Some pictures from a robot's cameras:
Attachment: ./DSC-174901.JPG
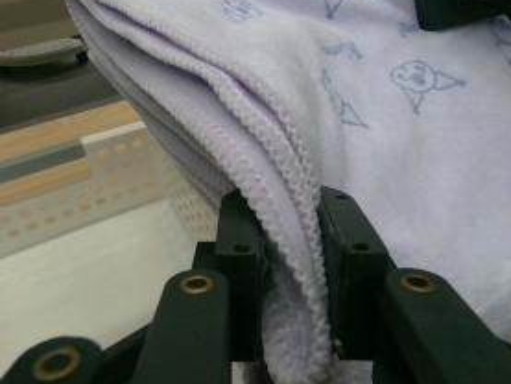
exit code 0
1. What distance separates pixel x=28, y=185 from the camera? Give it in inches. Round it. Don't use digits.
Thirteen inches
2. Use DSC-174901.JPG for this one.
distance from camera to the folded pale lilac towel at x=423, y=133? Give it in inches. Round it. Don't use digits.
Six inches
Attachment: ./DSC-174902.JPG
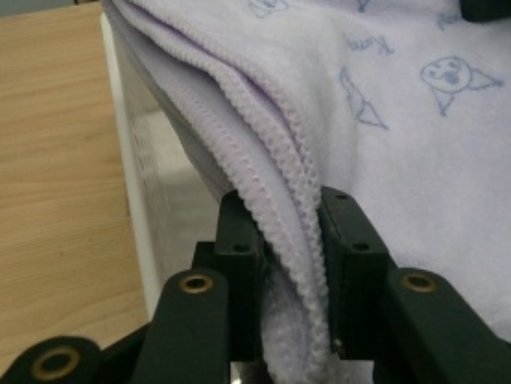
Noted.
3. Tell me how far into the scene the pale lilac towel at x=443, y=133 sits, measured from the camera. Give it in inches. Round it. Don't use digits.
Five inches
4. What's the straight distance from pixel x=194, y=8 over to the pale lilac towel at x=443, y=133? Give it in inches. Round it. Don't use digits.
Four inches
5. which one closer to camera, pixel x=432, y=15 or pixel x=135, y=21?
Pixel x=135, y=21
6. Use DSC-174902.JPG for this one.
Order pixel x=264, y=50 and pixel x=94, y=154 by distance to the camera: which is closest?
Pixel x=264, y=50
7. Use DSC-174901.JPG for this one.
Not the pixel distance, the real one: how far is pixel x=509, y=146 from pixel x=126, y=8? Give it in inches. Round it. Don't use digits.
Six inches
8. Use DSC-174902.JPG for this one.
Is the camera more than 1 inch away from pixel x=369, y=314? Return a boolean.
True
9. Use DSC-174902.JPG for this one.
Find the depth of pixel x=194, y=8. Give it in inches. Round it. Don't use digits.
Five inches
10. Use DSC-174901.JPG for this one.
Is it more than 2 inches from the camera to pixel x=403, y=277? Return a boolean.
True
